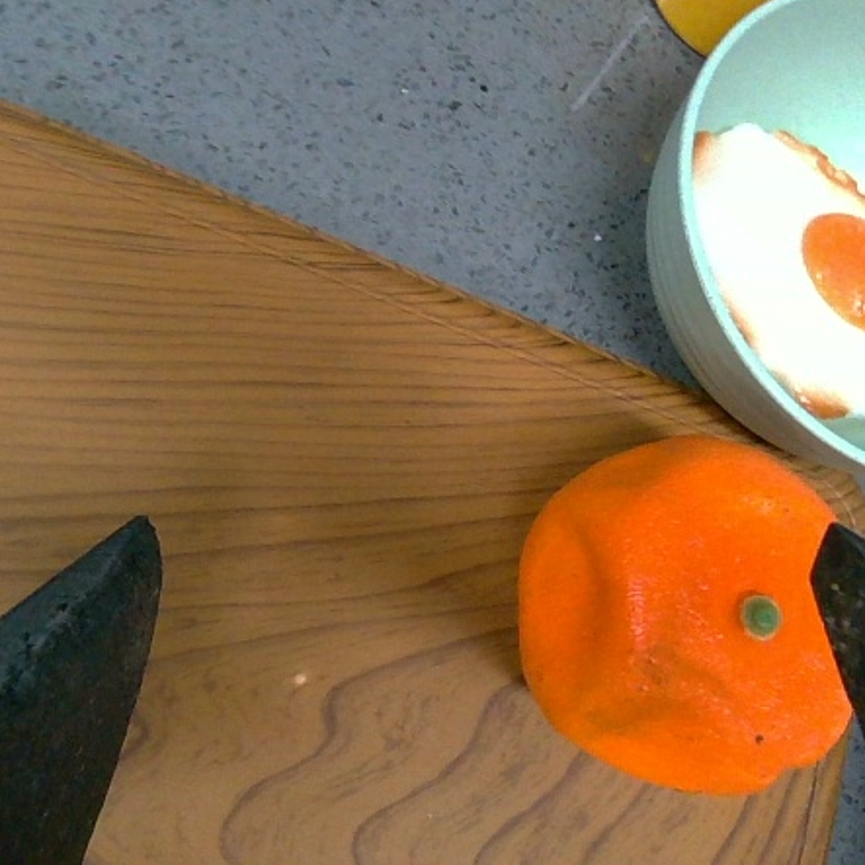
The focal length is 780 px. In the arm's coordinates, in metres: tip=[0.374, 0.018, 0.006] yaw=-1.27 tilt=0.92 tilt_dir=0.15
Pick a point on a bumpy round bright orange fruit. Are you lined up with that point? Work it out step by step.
Bumpy round bright orange fruit: at (672, 612)
Going straight down, the gripper lands at: (364, 623)
Gap right in the image ≈ 0.047 m
Gap up in the image ≈ -0.002 m
Image right, in the arm's axes = (cos(yaw), sin(yaw)) = (cos(-1.27), sin(-1.27)) = (0.296, -0.955)
Image up, in the arm's axes = (-sin(yaw), cos(yaw)) = (0.955, 0.296)
Move = gap right * image right + gap up * image up = 0.047 * (0.296, -0.955) + (-0.002) * (0.955, 0.296) = (0.012, -0.045) m
Goal = tip + move = (0.374, 0.018) + (0.012, -0.045) = (0.386, -0.027) m
Length of the move = sqrt(0.012^2 + (-0.045)^2) = 0.047 m
Lined up (within 0.02 m)? 0.047 >= 0.02, so no
